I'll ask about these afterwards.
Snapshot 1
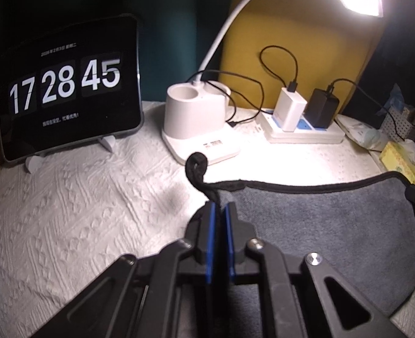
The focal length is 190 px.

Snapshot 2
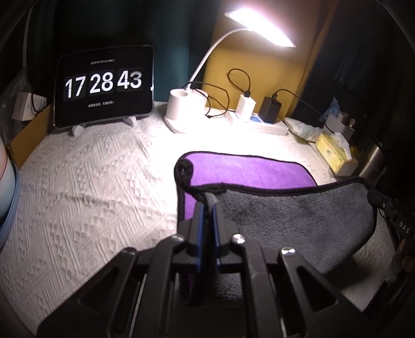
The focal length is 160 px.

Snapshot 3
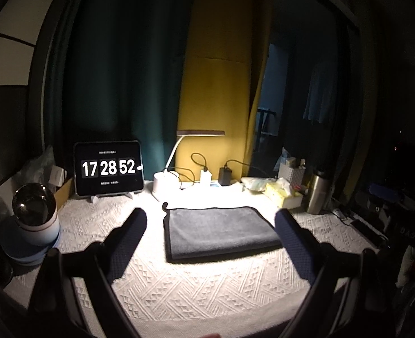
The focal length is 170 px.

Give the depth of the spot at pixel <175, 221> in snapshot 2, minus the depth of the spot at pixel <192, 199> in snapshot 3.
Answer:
-16.1 inches
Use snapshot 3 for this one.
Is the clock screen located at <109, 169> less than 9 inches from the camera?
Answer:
No
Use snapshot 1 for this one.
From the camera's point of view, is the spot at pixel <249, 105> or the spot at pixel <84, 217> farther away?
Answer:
The spot at pixel <249, 105>
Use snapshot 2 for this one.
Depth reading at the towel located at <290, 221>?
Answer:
About 6.1 inches
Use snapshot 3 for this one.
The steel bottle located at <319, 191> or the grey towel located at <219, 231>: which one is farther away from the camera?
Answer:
The steel bottle
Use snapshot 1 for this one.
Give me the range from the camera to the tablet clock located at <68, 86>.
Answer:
About 7.3 inches
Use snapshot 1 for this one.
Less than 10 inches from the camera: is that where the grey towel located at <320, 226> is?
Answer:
Yes
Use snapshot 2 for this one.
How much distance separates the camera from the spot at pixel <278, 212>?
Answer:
About 6.2 inches
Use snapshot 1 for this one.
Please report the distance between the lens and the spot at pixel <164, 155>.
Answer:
About 9.4 inches
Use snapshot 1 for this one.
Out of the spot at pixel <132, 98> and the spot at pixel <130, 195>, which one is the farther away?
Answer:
The spot at pixel <132, 98>
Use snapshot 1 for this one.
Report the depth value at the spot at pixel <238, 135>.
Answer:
About 11.4 inches
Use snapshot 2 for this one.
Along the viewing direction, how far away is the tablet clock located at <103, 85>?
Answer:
About 10.4 inches
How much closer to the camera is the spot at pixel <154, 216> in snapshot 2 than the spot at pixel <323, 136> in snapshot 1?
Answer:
4.4 inches
